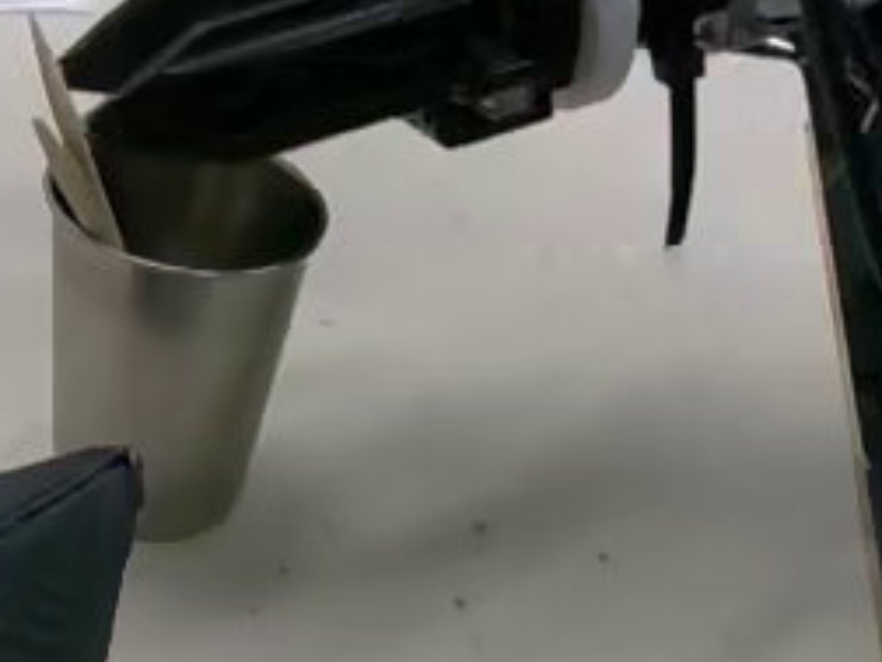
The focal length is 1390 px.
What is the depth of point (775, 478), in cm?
39.5
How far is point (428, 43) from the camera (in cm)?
26.6
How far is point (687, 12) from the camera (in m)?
0.302
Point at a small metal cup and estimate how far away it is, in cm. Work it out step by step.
Pixel: (176, 316)
Edge pixels: (55, 342), (279, 355)
Span in the image = sqrt((279 - 55)^2 + (355 - 342)^2) = 224 px
Real span: about 4.7 cm
Distance = focal length * real span / span in the image = 1390 * 4.7 / 224 = 29.2 cm
